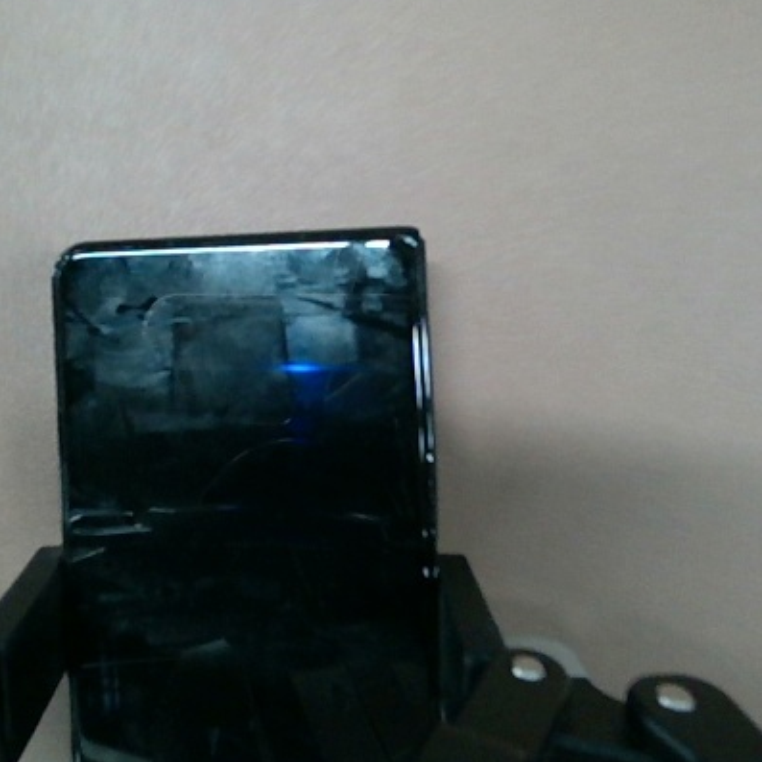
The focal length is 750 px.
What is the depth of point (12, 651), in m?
0.12
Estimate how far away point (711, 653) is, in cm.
16.3
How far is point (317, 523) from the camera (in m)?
0.13
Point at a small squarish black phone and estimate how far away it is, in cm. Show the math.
Position in the image: (250, 457)
Edge pixels: (64, 510), (435, 495)
Size in the image = √((435 - 64)² + (510 - 495)²) = 371 px
Physical size ≈ 6.8 cm
Distance = focal length × physical size / size in the image = 750 × 6.8 / 371 = 13.7 cm
